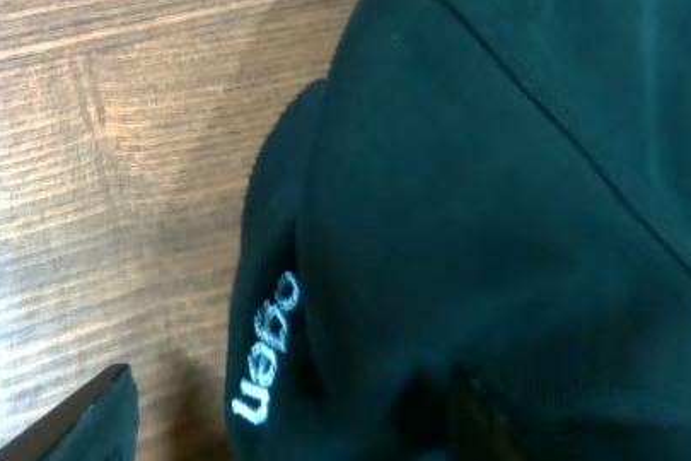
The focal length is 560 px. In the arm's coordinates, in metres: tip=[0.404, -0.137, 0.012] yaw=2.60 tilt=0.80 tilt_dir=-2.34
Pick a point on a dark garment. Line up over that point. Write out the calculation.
Dark garment: pixel (543, 197)
Where the gripper would land: (289, 391)
Offset right in the picture: about 0.052 m
Offset up in the picture: about 0.038 m
Picture right, in the arm's axes = (cos(yaw), sin(yaw)) = (cos(2.60), sin(2.60)) = (-0.857, 0.516)
Picture up, in the arm's axes = (-sin(yaw), cos(yaw)) = (-0.516, -0.857)
Move = offset right * picture right + offset up * picture up = 0.052 * (-0.857, 0.516) + 0.038 * (-0.516, -0.857) = (-0.064, -0.006) m
Target = tip + move = (0.404, -0.137) + (-0.064, -0.006) = (0.340, -0.143) m
Length of the move = sqrt((-0.064)^2 + (-0.006)^2) = 0.064 m
Lined up already (within 0.02 m)? 0.064 >= 0.02, so no
